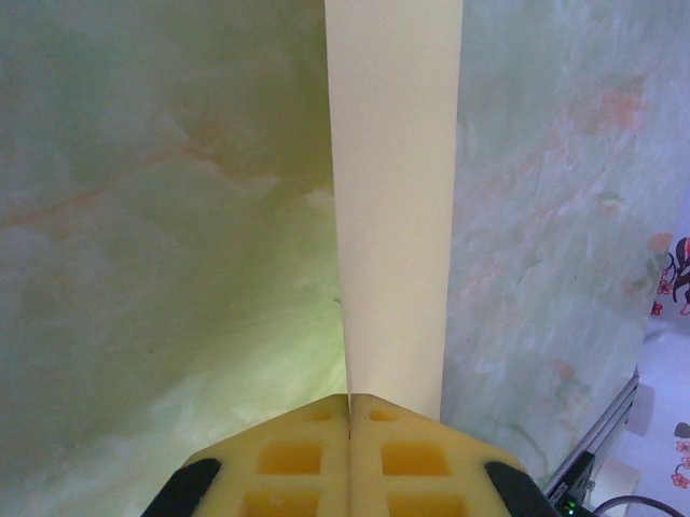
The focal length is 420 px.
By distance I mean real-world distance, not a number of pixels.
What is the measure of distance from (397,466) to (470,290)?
0.122 m

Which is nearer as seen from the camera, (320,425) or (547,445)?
(320,425)

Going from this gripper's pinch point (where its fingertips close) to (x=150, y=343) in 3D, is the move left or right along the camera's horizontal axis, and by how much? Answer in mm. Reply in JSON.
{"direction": "left", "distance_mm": 42}

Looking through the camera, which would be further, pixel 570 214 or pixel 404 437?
pixel 570 214

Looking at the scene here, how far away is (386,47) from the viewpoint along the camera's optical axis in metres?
0.114

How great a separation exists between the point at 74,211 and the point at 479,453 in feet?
0.260

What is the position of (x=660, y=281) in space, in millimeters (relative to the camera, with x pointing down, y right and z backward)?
(32, 429, -571)

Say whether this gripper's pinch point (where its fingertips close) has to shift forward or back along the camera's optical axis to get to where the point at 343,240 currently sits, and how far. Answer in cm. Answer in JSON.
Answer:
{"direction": "forward", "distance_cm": 2.5}

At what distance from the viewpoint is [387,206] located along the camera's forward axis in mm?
131

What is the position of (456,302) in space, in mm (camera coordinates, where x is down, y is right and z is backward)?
(18, 47, -177)

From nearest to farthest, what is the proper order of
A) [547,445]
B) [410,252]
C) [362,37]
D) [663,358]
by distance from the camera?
1. [362,37]
2. [410,252]
3. [547,445]
4. [663,358]

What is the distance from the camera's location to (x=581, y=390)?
1.227 feet

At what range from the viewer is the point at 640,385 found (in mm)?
602

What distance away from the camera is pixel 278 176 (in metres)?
0.102

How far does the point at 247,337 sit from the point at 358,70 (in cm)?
7.4

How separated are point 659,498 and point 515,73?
71.0 centimetres

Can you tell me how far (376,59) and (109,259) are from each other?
0.082 metres

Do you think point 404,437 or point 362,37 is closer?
point 404,437

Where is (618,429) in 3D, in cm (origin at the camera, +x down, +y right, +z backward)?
(23.6, 37.7, -57.8)

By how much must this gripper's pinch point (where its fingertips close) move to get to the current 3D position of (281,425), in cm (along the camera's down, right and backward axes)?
(0.0, -1.2, 2.0)

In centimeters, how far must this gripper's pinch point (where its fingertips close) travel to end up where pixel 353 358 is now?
4.0

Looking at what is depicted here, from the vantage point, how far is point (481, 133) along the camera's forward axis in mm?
159

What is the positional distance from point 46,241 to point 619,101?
0.999ft

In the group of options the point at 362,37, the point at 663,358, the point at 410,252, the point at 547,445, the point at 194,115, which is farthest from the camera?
the point at 663,358

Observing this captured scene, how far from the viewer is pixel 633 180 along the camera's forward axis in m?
0.328

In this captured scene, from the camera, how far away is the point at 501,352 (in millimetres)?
225

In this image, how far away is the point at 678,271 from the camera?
0.555 m
